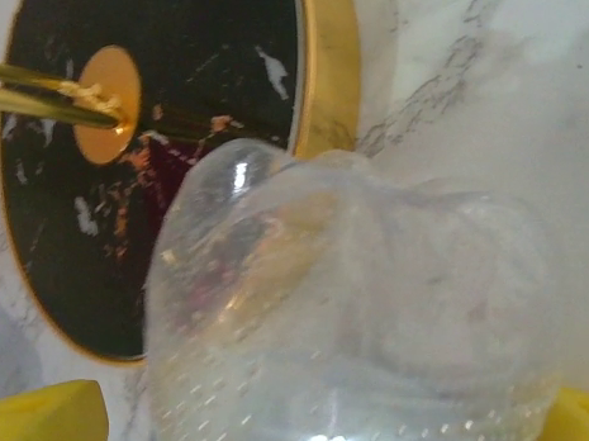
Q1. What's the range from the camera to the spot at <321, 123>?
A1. about 10.9 cm

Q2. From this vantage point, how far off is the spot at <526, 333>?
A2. about 9.3 cm

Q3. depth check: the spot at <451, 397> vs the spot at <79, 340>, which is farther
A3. the spot at <79, 340>

